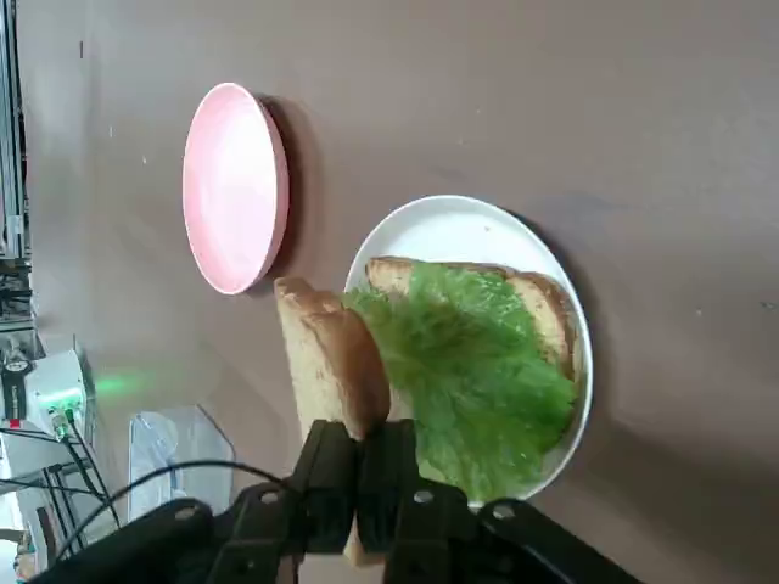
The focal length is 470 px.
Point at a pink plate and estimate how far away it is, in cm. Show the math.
Position in the image: (236, 181)
Edge pixels: (235, 84), (235, 293)
Apparent size = 293 − 84 = 209 px
Actual size ≈ 19.2 cm
Depth = focal length × actual size / apparent size = 470 × 19.2 / 209 = 43.2 cm
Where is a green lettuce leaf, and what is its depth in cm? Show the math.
Position in the image: (458, 341)
Edge pixels: (421, 263), (524, 487)
Apparent size = √((524 − 421)² + (487 − 263)²) = 247 px
Actual size ≈ 13.3 cm
Depth = focal length × actual size / apparent size = 470 × 13.3 / 247 = 25.3 cm
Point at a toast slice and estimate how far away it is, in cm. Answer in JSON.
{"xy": [542, 295], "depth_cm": 23.3}
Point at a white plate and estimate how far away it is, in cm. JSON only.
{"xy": [444, 228], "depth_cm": 29.0}
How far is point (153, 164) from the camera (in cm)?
65.7
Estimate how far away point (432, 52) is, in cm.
29.4
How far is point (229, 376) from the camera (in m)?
0.54
